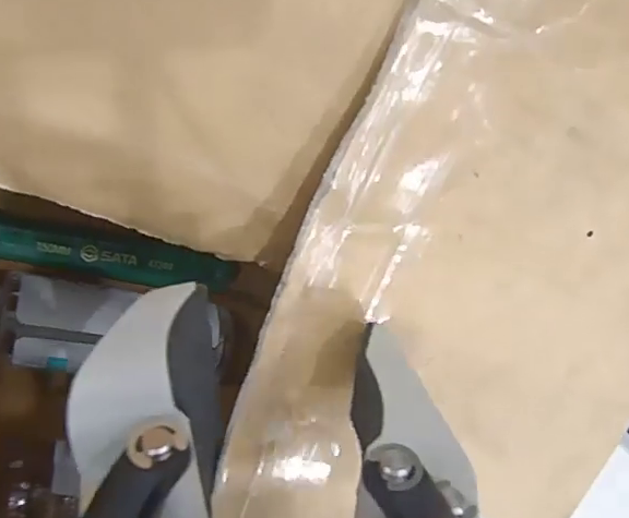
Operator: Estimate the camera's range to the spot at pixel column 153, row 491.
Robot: 7.8 centimeters.
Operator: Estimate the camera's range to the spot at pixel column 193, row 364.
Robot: 11.0 centimeters.
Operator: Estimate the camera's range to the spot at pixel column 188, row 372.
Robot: 10.7 centimeters.
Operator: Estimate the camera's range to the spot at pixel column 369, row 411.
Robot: 11.0 centimeters.
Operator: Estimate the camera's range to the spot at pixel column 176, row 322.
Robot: 11.2 centimeters.
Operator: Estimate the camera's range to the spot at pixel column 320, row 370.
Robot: 13.2 centimeters.
